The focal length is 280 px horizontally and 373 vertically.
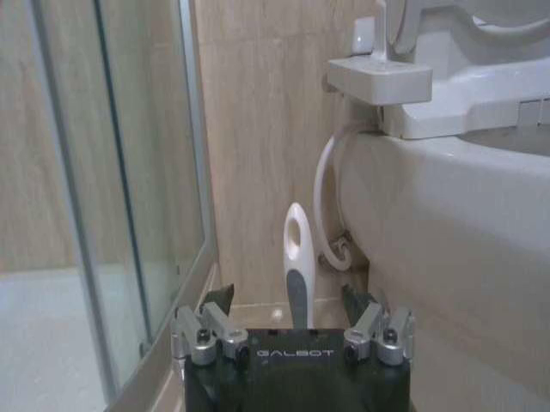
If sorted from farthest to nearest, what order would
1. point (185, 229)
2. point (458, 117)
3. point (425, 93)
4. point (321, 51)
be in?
1. point (321, 51)
2. point (185, 229)
3. point (458, 117)
4. point (425, 93)

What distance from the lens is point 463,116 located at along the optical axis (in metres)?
0.407

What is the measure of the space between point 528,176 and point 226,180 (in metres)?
0.607

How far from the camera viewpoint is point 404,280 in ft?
1.545

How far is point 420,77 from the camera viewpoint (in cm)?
28.5

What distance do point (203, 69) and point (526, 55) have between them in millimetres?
662

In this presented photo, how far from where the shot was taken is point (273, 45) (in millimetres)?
712

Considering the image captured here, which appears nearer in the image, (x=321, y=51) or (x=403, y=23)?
(x=403, y=23)

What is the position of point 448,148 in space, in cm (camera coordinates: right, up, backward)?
(22.7, 5.9, -36.2)

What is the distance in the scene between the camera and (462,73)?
444 mm

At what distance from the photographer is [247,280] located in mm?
771

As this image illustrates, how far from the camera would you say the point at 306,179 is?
0.749 metres

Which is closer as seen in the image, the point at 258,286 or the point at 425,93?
the point at 425,93

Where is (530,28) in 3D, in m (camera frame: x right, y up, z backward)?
(0.401, 0.212, -0.432)

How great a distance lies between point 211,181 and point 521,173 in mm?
622

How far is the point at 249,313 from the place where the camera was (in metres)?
0.781

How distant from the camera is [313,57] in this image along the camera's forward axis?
71.8 centimetres

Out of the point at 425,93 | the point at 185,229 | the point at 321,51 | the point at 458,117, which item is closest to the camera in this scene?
the point at 425,93

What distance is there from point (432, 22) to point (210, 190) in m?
0.528

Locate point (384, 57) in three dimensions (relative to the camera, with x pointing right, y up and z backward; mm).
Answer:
(190, 197, -479)

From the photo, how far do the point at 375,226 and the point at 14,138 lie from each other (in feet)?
3.034

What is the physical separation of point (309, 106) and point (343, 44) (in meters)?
0.140

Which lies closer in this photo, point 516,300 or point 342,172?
point 516,300
